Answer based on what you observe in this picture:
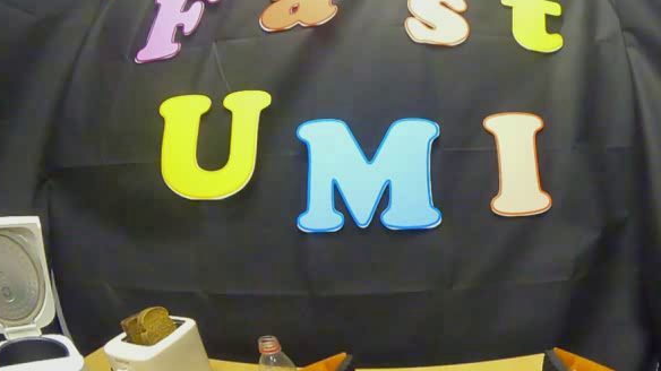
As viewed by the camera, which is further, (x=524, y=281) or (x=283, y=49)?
(x=283, y=49)

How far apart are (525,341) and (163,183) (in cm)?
104.6

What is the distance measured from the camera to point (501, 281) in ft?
2.534

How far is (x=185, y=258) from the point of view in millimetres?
905

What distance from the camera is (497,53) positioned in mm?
874

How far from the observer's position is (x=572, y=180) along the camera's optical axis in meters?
0.777

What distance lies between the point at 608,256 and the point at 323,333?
757mm

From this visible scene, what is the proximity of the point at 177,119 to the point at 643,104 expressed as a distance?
4.083 feet

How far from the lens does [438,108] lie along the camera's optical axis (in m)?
0.874

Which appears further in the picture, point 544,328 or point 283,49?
point 283,49

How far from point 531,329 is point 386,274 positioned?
1.306 feet

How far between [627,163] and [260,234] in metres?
0.957

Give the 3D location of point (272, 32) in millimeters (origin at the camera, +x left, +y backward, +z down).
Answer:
(195, -951, -482)

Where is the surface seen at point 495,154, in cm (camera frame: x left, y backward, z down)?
(-39.8, -83.1, -9.1)

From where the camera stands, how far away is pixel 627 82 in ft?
2.426

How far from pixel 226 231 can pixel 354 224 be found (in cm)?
32.8

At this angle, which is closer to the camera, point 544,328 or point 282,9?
point 544,328

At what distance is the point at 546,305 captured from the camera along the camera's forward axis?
73.5cm

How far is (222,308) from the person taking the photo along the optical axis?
880 mm

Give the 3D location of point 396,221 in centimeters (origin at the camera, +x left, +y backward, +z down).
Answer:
(-15.4, -84.4, 9.5)

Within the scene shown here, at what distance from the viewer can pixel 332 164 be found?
0.887m
